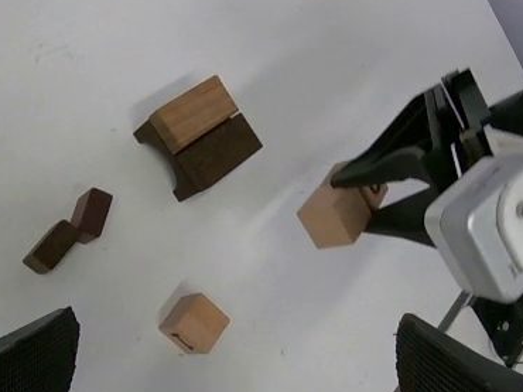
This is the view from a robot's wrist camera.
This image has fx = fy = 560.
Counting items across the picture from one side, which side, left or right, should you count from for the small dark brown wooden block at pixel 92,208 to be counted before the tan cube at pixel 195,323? Left
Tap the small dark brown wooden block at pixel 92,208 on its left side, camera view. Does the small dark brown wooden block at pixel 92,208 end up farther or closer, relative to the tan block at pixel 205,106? Closer
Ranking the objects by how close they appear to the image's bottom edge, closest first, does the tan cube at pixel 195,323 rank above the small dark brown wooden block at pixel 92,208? Yes
